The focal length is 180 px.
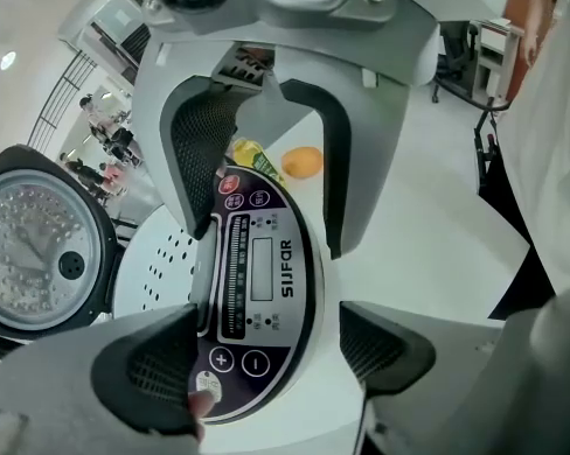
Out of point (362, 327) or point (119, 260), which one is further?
point (119, 260)

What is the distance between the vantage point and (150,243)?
25.9cm

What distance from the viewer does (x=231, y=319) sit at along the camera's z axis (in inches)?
3.71

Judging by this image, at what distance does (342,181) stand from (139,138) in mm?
123

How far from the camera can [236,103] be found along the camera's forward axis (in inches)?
4.54

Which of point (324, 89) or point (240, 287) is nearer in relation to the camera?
point (324, 89)

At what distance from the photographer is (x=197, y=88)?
0.210ft

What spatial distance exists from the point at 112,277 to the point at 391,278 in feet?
1.553

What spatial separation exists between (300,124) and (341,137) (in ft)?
1.563

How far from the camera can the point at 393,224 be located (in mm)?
283

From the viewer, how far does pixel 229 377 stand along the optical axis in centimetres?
8.1

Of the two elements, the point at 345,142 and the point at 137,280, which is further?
the point at 137,280

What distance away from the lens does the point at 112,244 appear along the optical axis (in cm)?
23.6

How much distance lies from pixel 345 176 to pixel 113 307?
0.355 metres

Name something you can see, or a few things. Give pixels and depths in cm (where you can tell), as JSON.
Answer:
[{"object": "lid", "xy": [30, 240]}, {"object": "panel", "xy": [257, 275], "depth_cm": 10.4}]

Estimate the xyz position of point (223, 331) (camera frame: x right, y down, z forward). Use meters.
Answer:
(-0.035, 0.062, 0.092)

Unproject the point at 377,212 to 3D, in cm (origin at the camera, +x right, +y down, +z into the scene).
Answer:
(16.7, -2.5, 30.1)

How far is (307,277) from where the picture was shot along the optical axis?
0.103 meters
